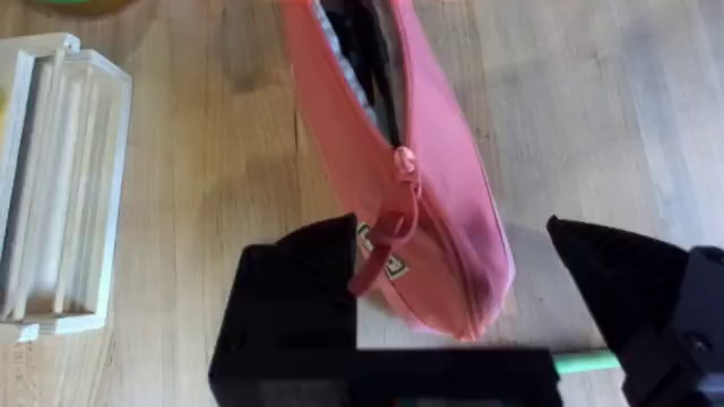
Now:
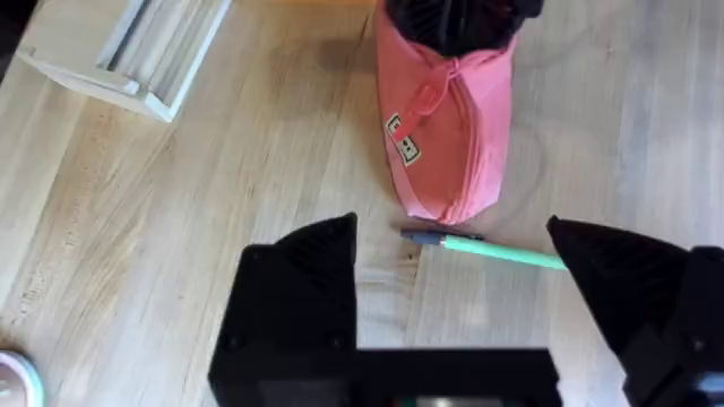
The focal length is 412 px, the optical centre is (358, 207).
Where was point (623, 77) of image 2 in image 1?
[626, 87]
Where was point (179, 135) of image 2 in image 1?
[119, 336]
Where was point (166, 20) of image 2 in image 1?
[51, 208]
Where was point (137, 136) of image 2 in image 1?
[69, 354]
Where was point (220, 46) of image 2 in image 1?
[131, 206]
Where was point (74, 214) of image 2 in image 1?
out of view
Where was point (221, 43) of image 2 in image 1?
[131, 202]
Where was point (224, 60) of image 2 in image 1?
[142, 222]
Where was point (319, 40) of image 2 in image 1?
[247, 159]
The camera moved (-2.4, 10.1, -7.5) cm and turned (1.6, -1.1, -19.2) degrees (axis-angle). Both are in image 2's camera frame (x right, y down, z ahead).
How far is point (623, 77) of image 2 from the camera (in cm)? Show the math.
In image 1: (626, 87)
Lens distortion: small
With the camera's turn undone = (626, 87) rotated by (-1.6, 1.1, 19.2) degrees = (659, 194)
Shift in y = 194 - 77 = 117 px
Pixels from centre = 194 - 207 = -13 px
Depth = (focal length × move down - pixels from centre × move ahead) / shift = (412 × 10.1 - (-13) × (-7.5)) / 117 = (4161.2 - 97.5) / 117 = 4063.7 / 117 = 34.7 cm
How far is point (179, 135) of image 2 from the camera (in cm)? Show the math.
In image 1: (119, 336)
Lens distortion: small
With the camera's turn undone = (119, 336) rotated by (-1.6, 1.1, 19.2) degrees = (97, 263)
Shift in y = 263 - 135 = 128 px
Pixels from centre = 263 - 207 = 56 px
Depth = (focal length × move down - pixels from centre × move ahead) / shift = (412 × 10.1 - 56 × (-7.5)) / 128 = (4161.2 - (-420)) / 128 = 4581.2 / 128 = 35.8 cm
